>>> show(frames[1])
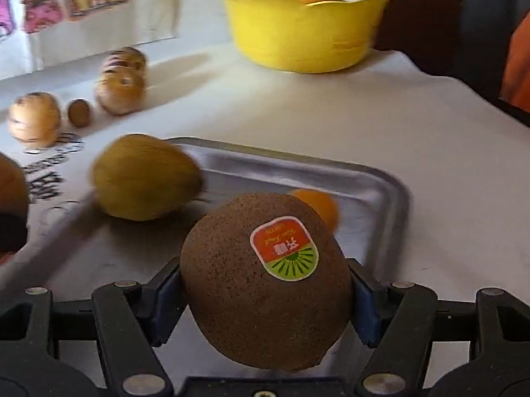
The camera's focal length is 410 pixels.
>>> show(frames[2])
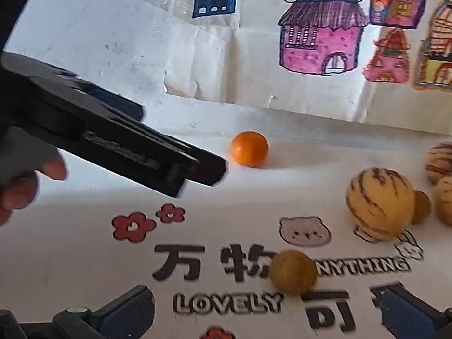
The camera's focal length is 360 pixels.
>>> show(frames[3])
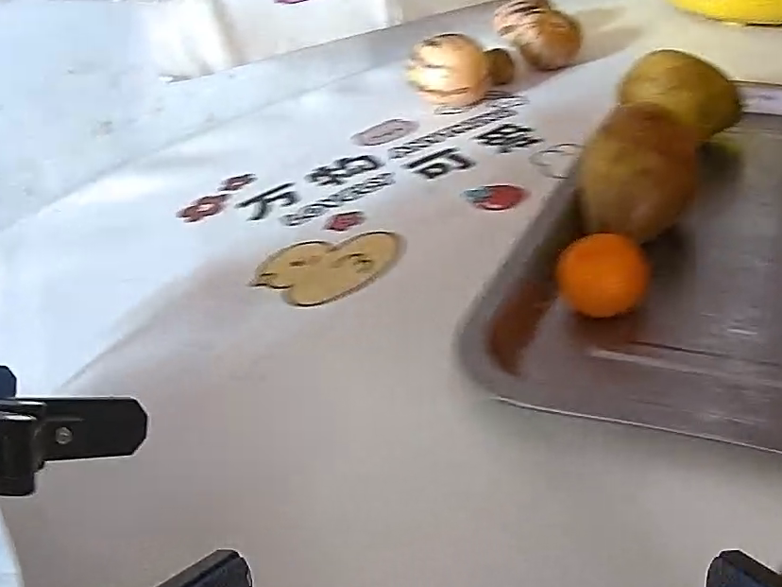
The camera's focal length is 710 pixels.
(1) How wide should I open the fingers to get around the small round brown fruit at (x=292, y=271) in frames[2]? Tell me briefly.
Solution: Somewhere near 29 mm.
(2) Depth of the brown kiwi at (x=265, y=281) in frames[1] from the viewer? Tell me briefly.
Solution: Depth: 104 mm.
